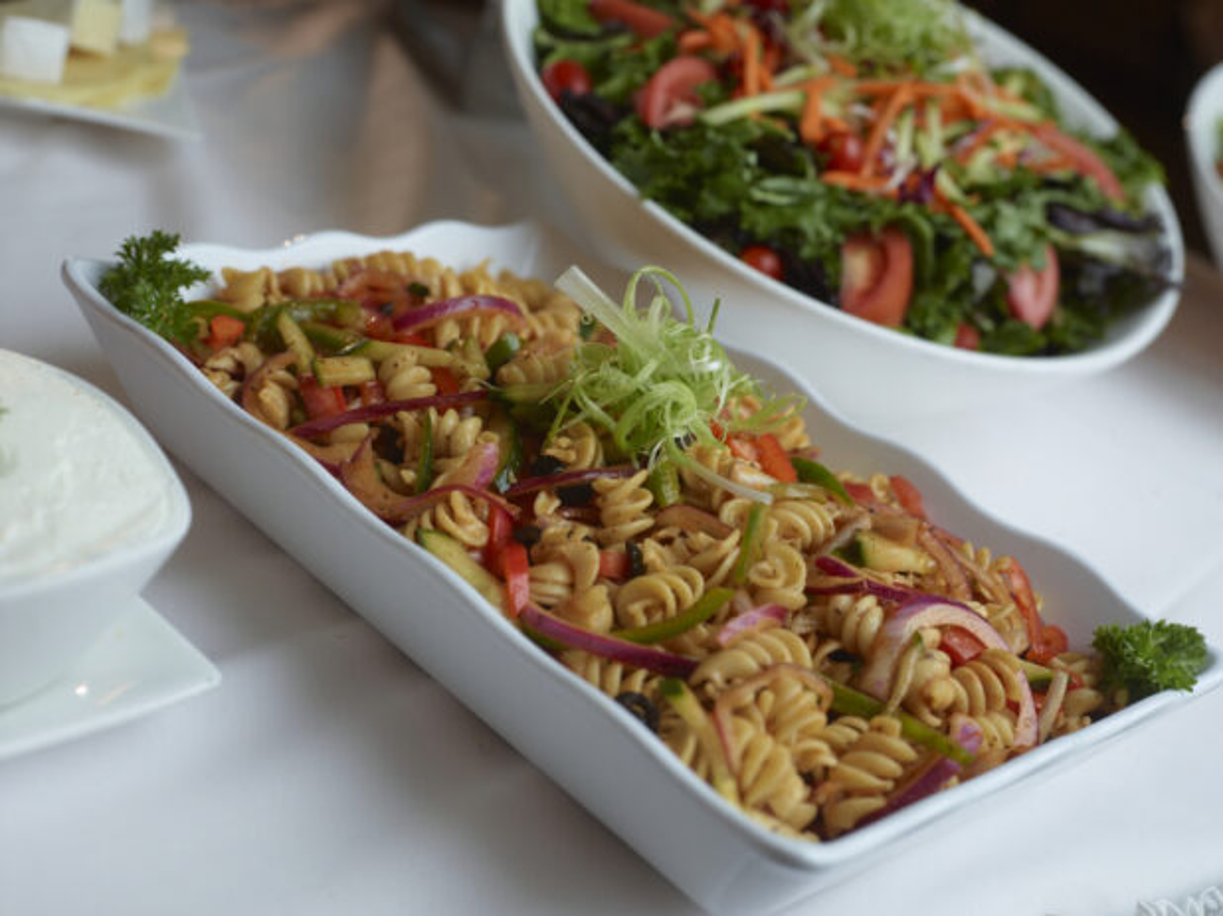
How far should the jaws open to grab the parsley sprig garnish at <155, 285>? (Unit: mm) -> 49 millimeters
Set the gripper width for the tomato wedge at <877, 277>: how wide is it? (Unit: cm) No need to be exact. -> 4 centimeters
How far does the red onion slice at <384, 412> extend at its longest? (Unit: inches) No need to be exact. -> 3 inches
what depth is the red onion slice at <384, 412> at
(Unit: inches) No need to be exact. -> 31 inches
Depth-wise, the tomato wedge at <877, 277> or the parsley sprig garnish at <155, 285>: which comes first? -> the parsley sprig garnish
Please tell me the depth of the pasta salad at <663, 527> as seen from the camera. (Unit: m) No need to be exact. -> 0.76 meters
